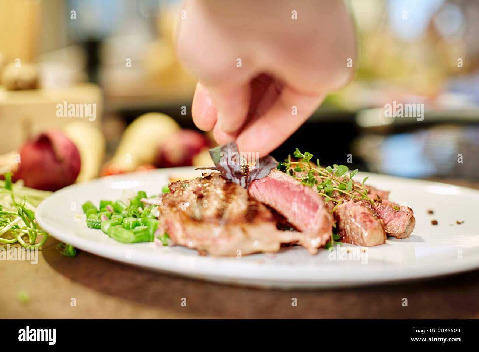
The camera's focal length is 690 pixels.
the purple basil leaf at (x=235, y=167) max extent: 42 mm.
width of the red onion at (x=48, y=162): 69 mm.
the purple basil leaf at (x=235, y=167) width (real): 27 mm.
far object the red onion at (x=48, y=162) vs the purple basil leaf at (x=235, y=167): The red onion.
